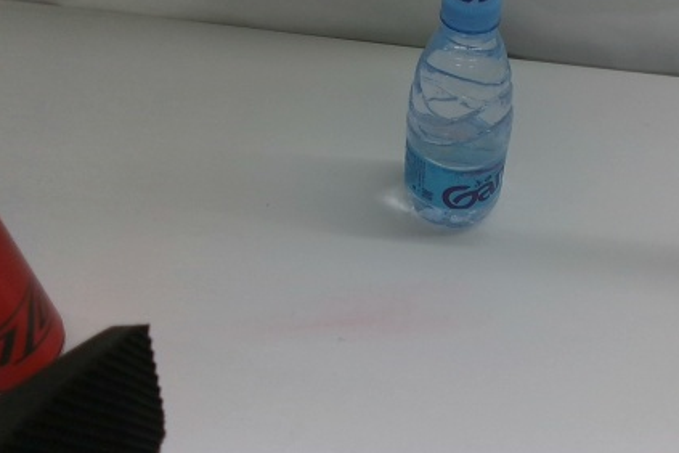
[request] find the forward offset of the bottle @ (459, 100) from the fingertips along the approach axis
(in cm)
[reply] 30.8cm
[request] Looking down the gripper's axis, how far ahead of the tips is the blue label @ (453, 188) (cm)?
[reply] 32.2cm
